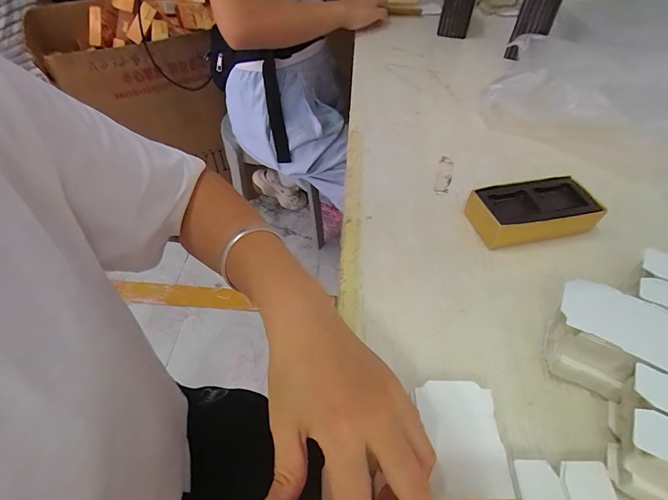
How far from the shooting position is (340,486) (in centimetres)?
17.3

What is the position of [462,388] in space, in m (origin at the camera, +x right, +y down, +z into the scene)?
(0.089, 0.095, 0.251)

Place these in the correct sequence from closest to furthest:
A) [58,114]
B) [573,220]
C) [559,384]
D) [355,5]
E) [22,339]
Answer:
[22,339]
[58,114]
[559,384]
[573,220]
[355,5]

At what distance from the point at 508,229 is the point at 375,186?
0.149 metres

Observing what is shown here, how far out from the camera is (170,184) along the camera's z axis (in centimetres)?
29.0

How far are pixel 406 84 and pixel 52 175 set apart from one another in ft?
1.656

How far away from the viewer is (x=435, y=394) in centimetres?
24.8

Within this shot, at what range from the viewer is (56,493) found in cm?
19.1

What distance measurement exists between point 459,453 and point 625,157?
15.67 inches

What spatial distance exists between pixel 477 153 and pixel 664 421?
32.1 cm

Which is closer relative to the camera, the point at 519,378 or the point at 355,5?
the point at 519,378

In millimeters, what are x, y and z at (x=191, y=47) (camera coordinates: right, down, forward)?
(-398, -567, 1019)

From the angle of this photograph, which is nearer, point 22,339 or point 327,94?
point 22,339

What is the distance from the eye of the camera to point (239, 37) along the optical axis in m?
0.589

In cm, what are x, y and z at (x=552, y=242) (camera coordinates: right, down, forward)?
(21.7, -0.7, 36.2)

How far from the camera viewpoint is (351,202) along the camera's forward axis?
39.5cm

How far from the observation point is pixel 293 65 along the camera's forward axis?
0.781m

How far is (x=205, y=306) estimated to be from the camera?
1.136 meters

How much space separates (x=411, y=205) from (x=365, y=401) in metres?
0.250

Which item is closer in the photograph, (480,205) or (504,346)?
(504,346)

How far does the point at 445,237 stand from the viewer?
0.362m

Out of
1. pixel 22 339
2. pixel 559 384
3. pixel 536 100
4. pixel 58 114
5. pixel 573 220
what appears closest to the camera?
pixel 22 339

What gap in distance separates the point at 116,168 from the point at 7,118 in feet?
0.210
